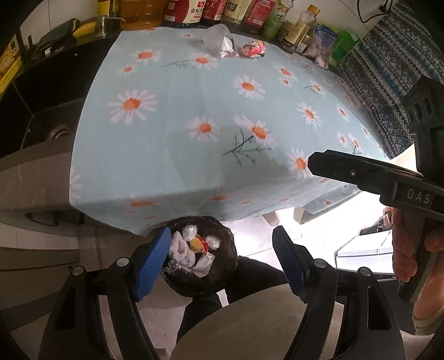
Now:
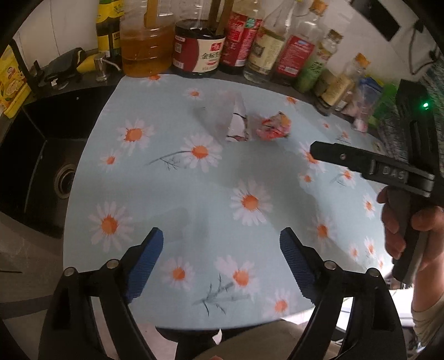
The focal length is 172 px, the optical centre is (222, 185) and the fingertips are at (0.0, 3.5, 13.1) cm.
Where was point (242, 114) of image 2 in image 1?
[230, 37]
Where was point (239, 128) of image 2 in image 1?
[229, 46]
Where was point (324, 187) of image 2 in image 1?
[301, 90]
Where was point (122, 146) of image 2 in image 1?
[137, 61]
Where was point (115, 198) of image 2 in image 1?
[136, 87]
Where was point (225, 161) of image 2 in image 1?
[222, 65]
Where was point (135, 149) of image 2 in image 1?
[148, 61]
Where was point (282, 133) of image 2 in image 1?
[260, 50]
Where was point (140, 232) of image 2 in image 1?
[164, 103]
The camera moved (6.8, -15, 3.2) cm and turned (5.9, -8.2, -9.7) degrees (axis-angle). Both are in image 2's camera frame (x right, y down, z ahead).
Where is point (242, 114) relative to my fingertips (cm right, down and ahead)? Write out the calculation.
In image 1: (230, 37)
Lens distortion: too large to triangulate
Estimated depth: about 22.7 cm
Right of the camera: about 2.7 cm
Down from the camera: about -9.9 cm
From the fingertips = (right, down, depth) - fingertips = (2.7, -9.9, 22.7) - (0.0, 3.5, 13.1) = (2.7, -13.4, 9.6) cm
Would the fingertips close on that exact spot? no
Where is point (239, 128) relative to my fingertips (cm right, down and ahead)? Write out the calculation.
In image 1: (229, 46)
Lens distortion: too large to triangulate
Estimated depth: about 23.4 cm
Right of the camera: about 2.3 cm
Down from the camera: about -8.0 cm
From the fingertips = (right, down, depth) - fingertips = (2.3, -8.0, 23.4) - (0.0, 3.5, 13.1) = (2.3, -11.5, 10.3) cm
Would the fingertips close on that exact spot? no
